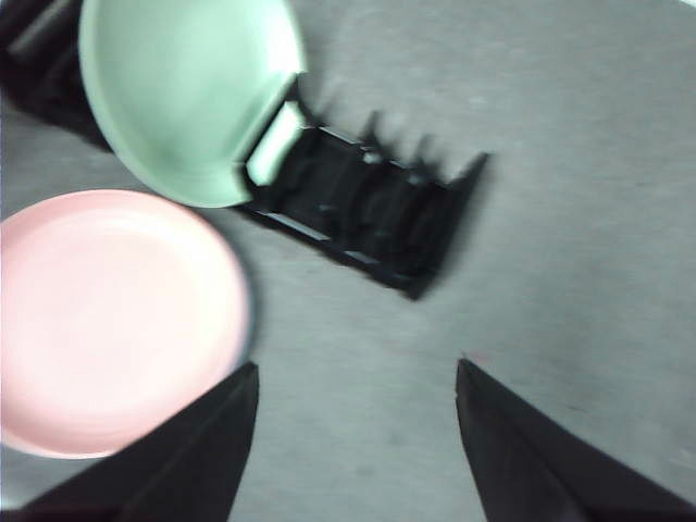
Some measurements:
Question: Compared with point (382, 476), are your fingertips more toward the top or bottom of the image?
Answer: top

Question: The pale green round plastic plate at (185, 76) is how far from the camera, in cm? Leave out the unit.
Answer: 38.1

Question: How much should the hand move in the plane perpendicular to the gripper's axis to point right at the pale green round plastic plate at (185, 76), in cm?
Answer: left by 13.3 and up by 6.6

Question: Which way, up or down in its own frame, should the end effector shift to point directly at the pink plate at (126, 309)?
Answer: down

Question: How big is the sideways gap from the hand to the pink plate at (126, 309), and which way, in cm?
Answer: left by 18.2

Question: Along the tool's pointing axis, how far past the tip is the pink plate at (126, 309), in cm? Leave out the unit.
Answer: 24.5

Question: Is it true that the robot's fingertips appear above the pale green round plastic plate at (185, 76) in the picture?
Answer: no

